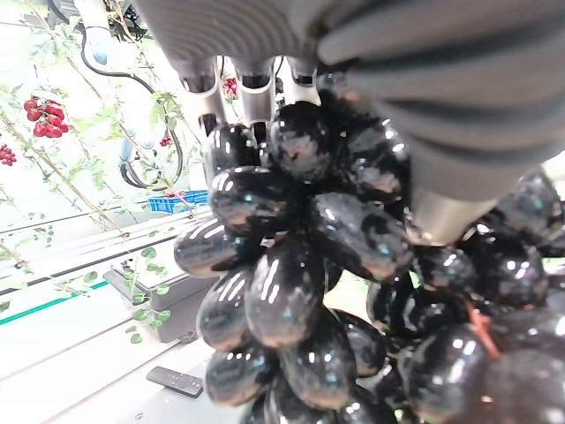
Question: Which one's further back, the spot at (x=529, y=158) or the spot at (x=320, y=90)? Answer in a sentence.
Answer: The spot at (x=320, y=90) sits farther back.

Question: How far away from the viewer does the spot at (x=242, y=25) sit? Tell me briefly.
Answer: 5.9cm, roughly.

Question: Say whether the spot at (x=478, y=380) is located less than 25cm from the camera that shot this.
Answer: Yes

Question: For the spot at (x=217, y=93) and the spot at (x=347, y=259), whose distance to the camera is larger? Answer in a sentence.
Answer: My answer is the spot at (x=217, y=93).

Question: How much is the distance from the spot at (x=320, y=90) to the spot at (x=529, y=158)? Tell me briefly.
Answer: approx 5.6cm

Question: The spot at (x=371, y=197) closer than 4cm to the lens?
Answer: No

